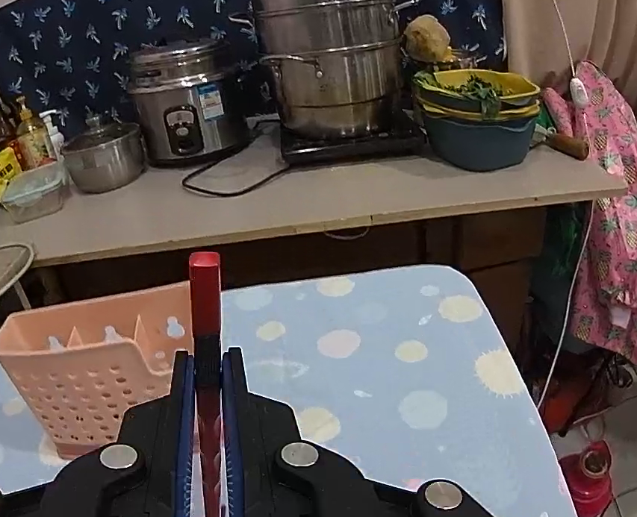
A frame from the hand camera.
Prompt: Estimate how far pixel 173,124 lies from pixel 84,104 in the physical scene. A rough figure will do.
Response: roughly 19 inches

Prompt: What is the Euclidean distance between pixel 83,33 and pixel 359,356? A rough figure will do.
Response: roughly 43 inches

Prompt: Tell me the distance from the viewpoint to pixel 523,29. A rough figure will do.
Response: roughly 38 inches

Prompt: Find the depth of pixel 495,268. A rough figure will do.
Response: roughly 35 inches

Prompt: What's the z-distance of pixel 359,356 from the camera? A rough figure will do.
Response: roughly 19 inches

Prompt: Judge whether pixel 113,492 lies more than 1 inch away from the camera.
Response: yes

Prompt: How much distance separates the camera from pixel 83,33? A rough figure will do.
Response: roughly 40 inches

